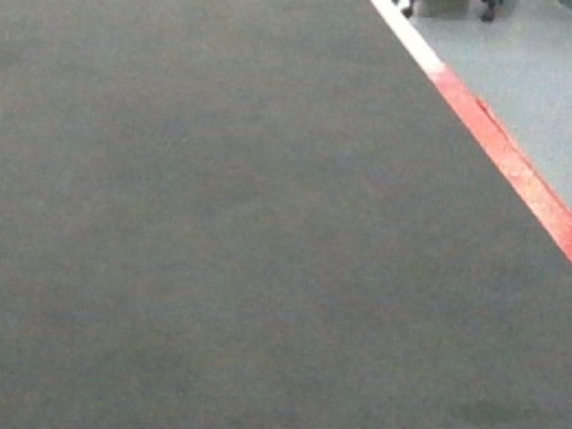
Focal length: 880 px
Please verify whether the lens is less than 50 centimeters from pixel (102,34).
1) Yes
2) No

2

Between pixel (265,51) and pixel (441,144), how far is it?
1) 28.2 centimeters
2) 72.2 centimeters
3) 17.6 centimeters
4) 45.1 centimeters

1

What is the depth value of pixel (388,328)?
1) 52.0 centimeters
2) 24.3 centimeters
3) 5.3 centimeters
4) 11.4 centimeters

1

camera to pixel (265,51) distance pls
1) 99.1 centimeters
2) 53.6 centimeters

1

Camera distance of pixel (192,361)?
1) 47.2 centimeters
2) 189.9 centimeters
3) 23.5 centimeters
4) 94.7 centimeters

1

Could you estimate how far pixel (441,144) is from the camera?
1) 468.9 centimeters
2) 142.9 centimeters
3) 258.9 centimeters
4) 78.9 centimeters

4

